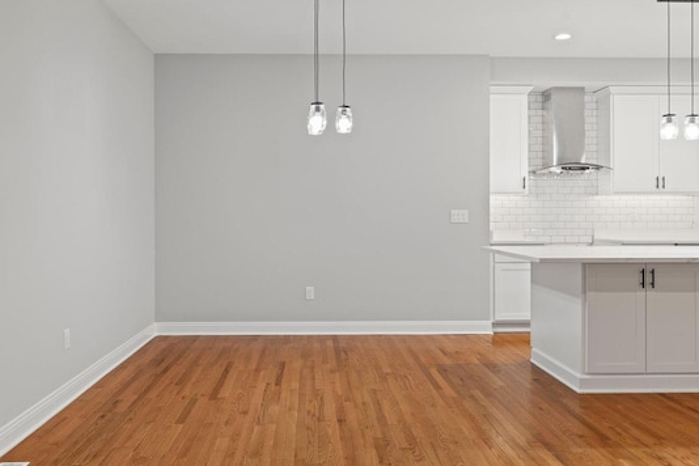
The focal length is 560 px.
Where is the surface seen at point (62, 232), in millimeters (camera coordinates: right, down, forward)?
(-1798, -4, 3451)

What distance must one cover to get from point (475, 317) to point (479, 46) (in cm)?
268

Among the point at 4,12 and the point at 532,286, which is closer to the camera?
the point at 4,12

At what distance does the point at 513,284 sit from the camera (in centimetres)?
587

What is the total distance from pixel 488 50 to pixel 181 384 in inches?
166

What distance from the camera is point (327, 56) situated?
5697mm

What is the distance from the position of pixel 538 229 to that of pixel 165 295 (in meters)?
4.09

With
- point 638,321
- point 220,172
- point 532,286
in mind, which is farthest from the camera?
point 220,172

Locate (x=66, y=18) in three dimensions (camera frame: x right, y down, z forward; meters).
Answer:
(-1.81, -1.37, 3.53)

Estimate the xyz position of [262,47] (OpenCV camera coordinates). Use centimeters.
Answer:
(-84, -179, 542)

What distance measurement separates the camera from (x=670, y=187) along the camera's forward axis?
6.21m

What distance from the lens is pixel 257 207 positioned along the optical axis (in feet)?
18.5

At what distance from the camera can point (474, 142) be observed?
5797 millimetres

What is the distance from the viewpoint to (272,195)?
566 cm

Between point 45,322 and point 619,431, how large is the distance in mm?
3281

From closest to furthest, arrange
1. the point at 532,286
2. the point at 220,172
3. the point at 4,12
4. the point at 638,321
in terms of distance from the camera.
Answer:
1. the point at 4,12
2. the point at 638,321
3. the point at 532,286
4. the point at 220,172

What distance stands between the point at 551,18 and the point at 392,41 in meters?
1.38

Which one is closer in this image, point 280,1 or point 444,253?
point 280,1

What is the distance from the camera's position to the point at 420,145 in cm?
575

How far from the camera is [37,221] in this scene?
10.3ft

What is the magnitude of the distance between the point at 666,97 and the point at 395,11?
11.2 ft

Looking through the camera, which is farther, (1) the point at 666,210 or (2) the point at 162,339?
(1) the point at 666,210

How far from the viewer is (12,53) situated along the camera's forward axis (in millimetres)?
2861
